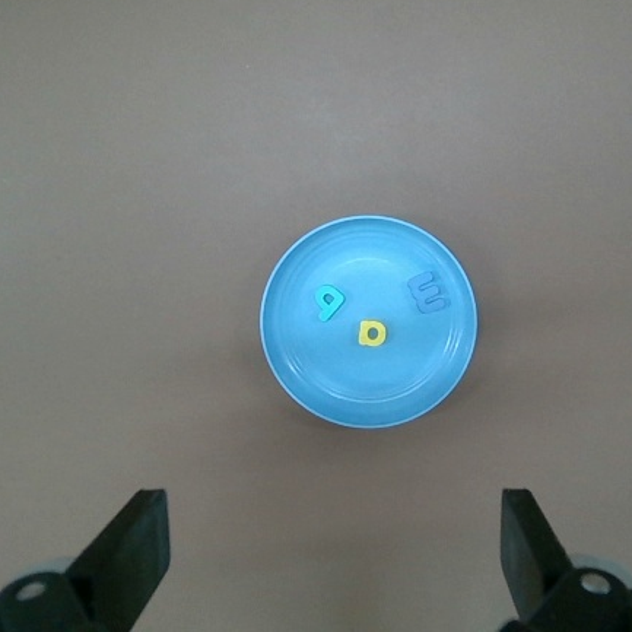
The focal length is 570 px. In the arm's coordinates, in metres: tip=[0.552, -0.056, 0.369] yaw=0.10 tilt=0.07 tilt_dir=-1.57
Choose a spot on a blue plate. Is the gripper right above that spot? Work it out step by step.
Blue plate: pixel (370, 317)
Where the gripper would land: (364, 291)
Error right in the image ≈ 0.005 m
Error up in the image ≈ -0.025 m
Image right, in the arm's axes = (cos(yaw), sin(yaw)) = (cos(0.10), sin(0.10)) = (0.995, 0.100)
Image up, in the arm's axes = (-sin(yaw), cos(yaw)) = (-0.100, 0.995)
Move = error right * image right + error up * image up = 0.005 * (0.995, 0.100) + (-0.025) * (-0.100, 0.995) = (0.007, -0.024) m
New position = tip + move = (0.552, -0.056) + (0.007, -0.024) = (0.559, -0.080) m
Length of the move = sqrt(0.007^2 + (-0.024)^2) = 0.025 m
Lined up (within 0.02 m)? 0.025 >= 0.02, so no
